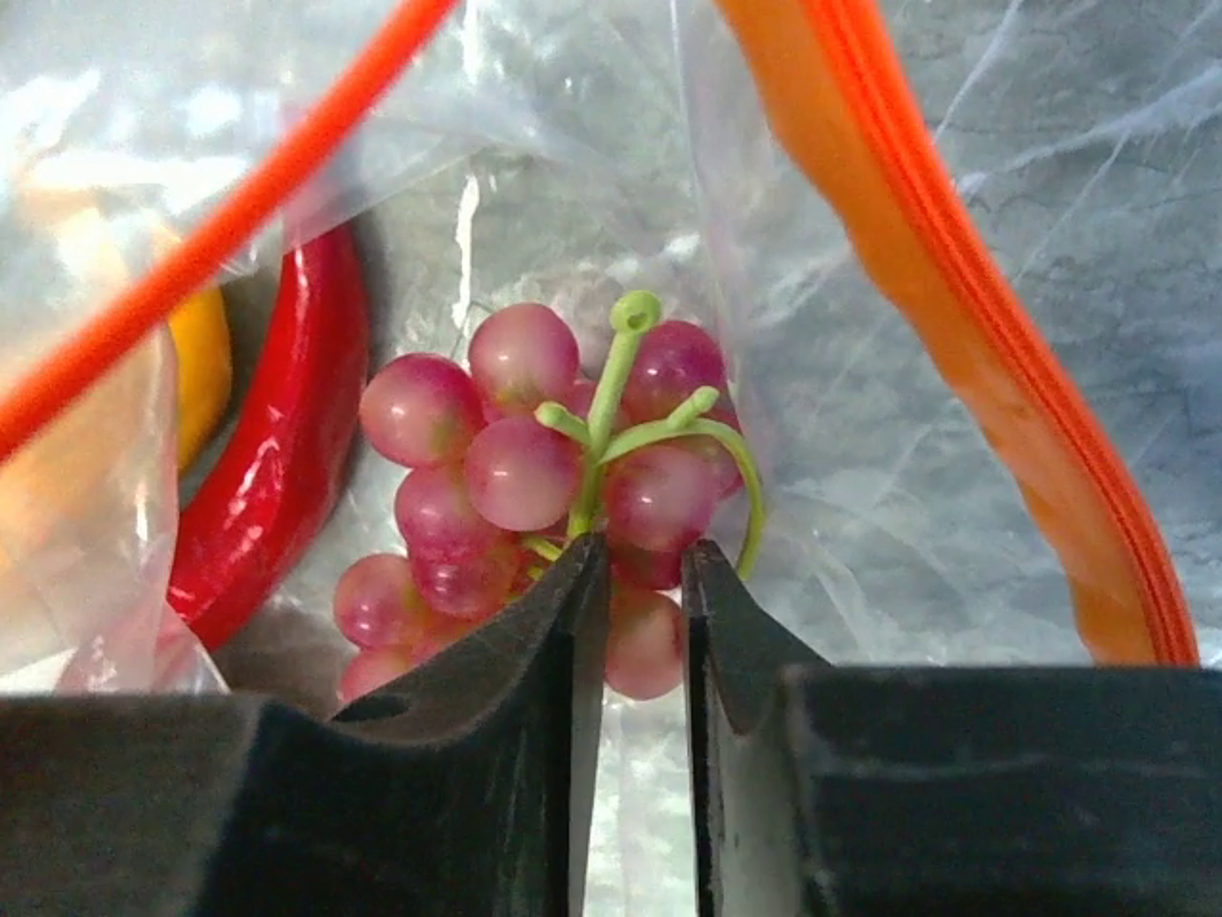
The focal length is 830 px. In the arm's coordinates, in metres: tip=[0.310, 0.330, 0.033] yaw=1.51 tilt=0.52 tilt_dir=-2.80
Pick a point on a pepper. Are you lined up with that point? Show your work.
Pepper: at (256, 511)
Spot straight below the gripper: (647, 558)
Gap right in the picture ≈ -0.086 m
Gap up in the picture ≈ -0.002 m
Picture right, in the arm's axes = (cos(yaw), sin(yaw)) = (cos(1.51), sin(1.51)) = (0.061, 0.998)
Picture up, in the arm's axes = (-sin(yaw), cos(yaw)) = (-0.998, 0.061)
Move = gap right × picture right + gap up × picture up = -0.086 × (0.061, 0.998) + (-0.002) × (-0.998, 0.061) = (-0.003, -0.086) m
Goal = tip + move = (0.310, 0.330) + (-0.003, -0.086) = (0.307, 0.244) m
Distance to move = √((-0.003)² + (-0.086)²) = 0.086 m
Lined up (within 0.02 m)? 0.086 ≥ 0.02, so no
